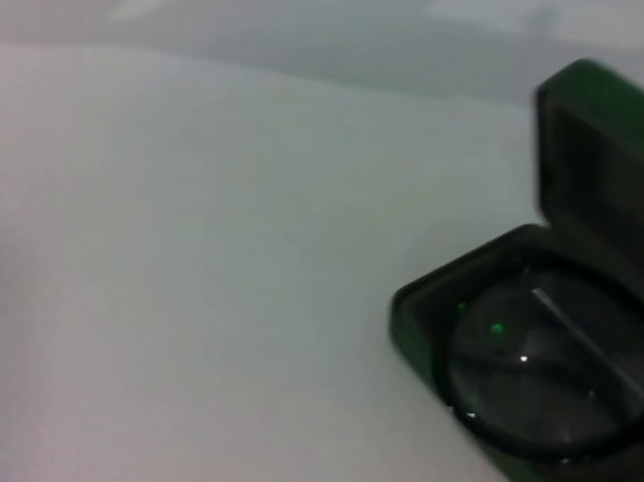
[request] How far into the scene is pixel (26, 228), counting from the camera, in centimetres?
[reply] About 28.6 cm.
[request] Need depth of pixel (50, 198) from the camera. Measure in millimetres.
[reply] About 295 mm.
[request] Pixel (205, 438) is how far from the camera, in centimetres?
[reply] About 23.2 cm.
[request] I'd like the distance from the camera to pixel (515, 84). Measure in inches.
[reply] About 13.6 in.
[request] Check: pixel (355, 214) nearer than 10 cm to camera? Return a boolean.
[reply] False
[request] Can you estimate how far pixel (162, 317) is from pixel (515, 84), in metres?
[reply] About 0.182 m.
